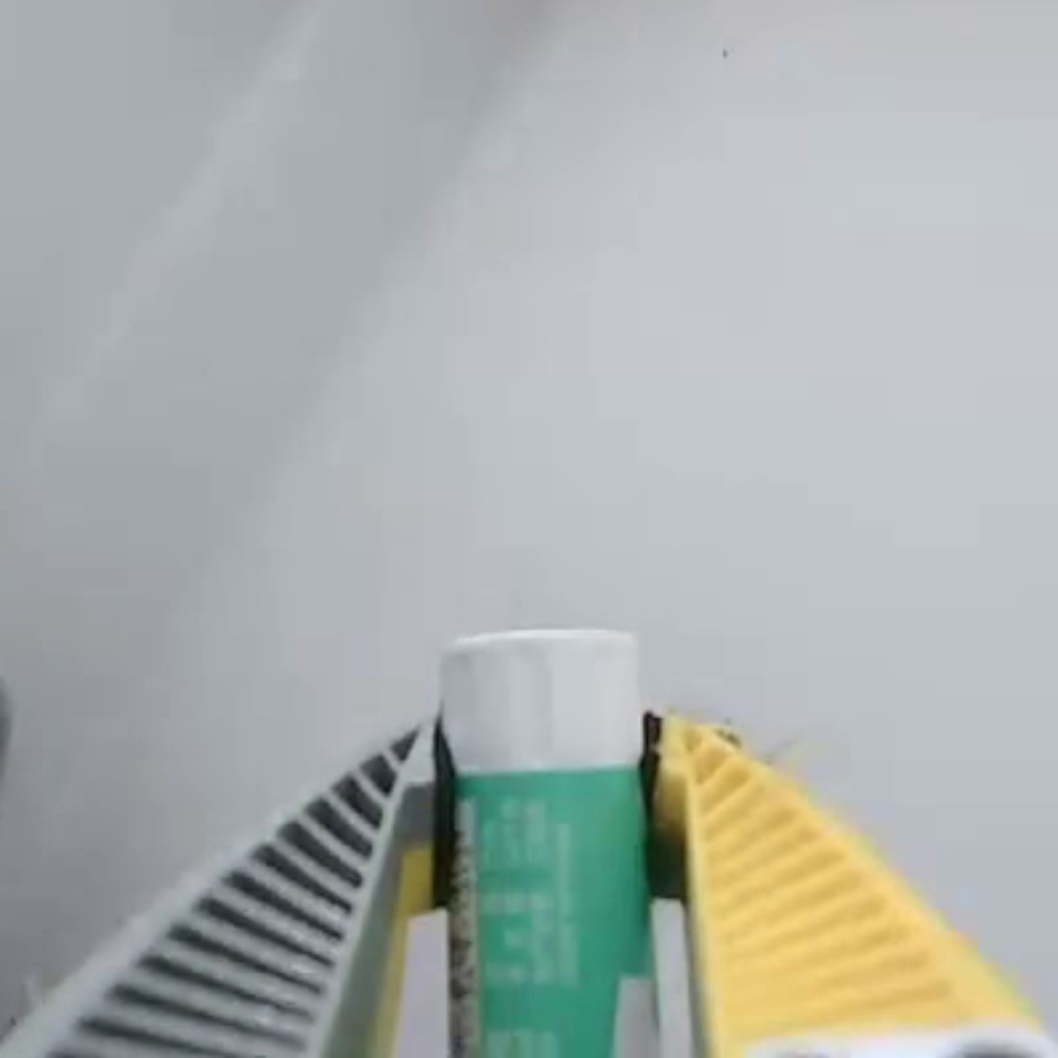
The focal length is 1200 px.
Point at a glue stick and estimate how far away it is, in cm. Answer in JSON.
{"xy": [551, 966], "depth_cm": 11.2}
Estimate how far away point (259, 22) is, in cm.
183.7
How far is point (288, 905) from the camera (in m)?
0.09
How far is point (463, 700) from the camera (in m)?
0.12
